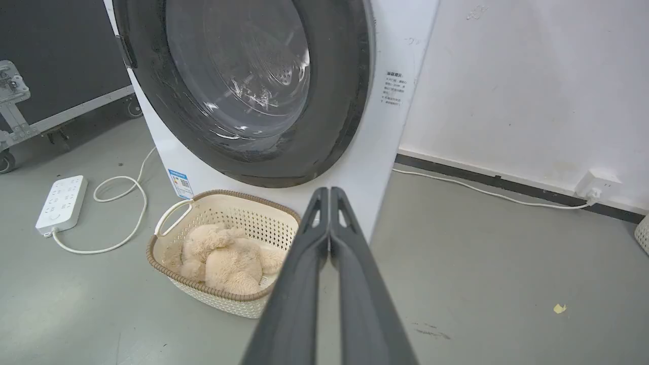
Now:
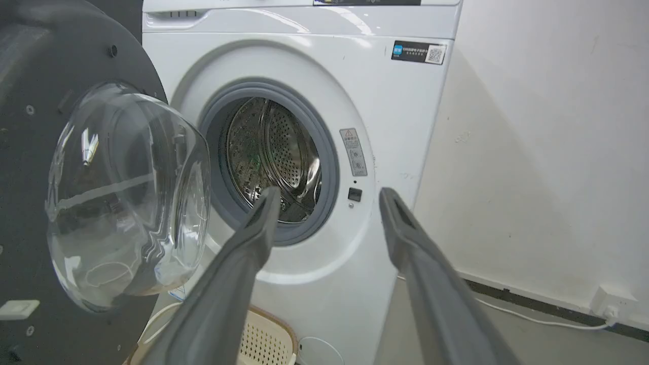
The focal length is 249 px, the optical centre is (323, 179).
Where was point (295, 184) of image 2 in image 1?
[287, 82]
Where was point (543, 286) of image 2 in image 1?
[533, 172]
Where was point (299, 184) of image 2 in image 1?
[291, 81]
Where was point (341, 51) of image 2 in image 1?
out of view
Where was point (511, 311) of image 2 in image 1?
[499, 195]
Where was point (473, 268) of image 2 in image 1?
[468, 159]
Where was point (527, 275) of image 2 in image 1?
[519, 162]
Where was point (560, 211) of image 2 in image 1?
[565, 95]
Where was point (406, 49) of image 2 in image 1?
out of view
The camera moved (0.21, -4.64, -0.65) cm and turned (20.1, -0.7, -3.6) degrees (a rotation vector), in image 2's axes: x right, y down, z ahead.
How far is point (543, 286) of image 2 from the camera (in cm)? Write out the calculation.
Match in image 1: (533, 172)
Lens distortion: too large to triangulate
Estimated depth ≈ 80.7 cm
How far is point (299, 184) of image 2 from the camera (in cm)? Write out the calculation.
Match in image 1: (291, 81)
Lens distortion: small
Without the rotation = (291, 81) rotated by (-20.1, 0.7, 3.6) degrees = (299, 171)
Disparity in y = 171 - 184 = -13 px
Pixels from centre = 171 - 179 = -8 px
Depth = (focal length · move down - pixels from centre · move ahead) / disparity = (249 · (-4.64) - (-8) · (-0.65)) / (-13) = (-1155.36 - 5.2) / (-13) = -1160.56 / (-13) = 89.3 cm
